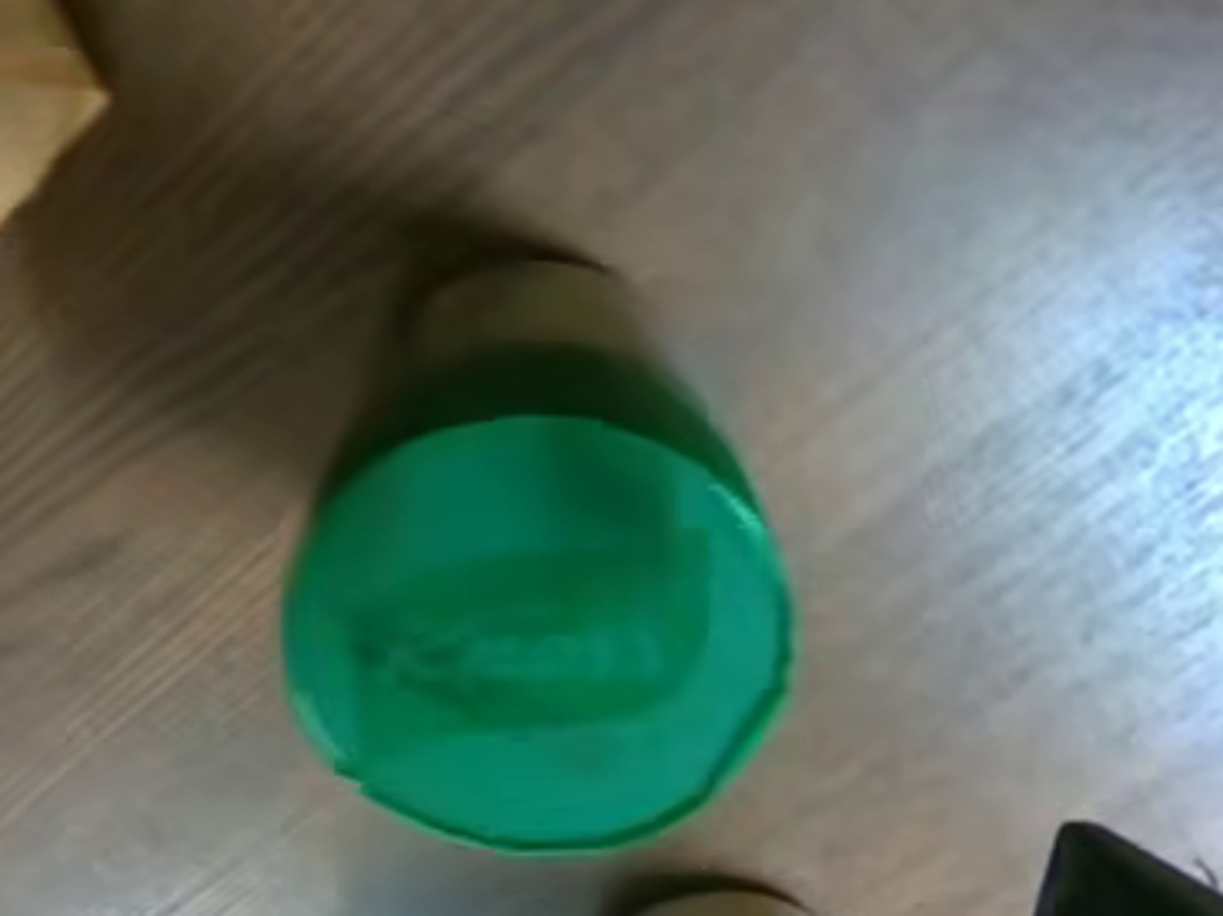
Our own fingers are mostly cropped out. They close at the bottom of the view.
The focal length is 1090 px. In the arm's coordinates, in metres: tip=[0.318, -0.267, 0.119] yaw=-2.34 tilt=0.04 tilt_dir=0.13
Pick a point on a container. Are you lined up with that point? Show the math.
Container: at (536, 586)
Where the gripper would land: (498, 624)
Offset right in the picture ≈ 0.004 m
Offset up in the picture ≈ 0.006 m
Picture right, in the arm's axes = (cos(yaw), sin(yaw)) = (cos(-2.34), sin(-2.34)) = (-0.696, -0.718)
Picture up, in the arm's axes = (-sin(yaw), cos(yaw)) = (0.718, -0.696)
Move = offset right × picture right + offset up × picture up = 0.004 × (-0.696, -0.718) + 0.006 × (0.718, -0.696) = (0.002, -0.007) m
Target = tip + move = (0.318, -0.267) + (0.002, -0.007) = (0.320, -0.274) m
Length of the move = √(0.002² + (-0.007)²) = 0.007 m
Lined up (within 0.02 m)? 0.007 < 0.02, so yes
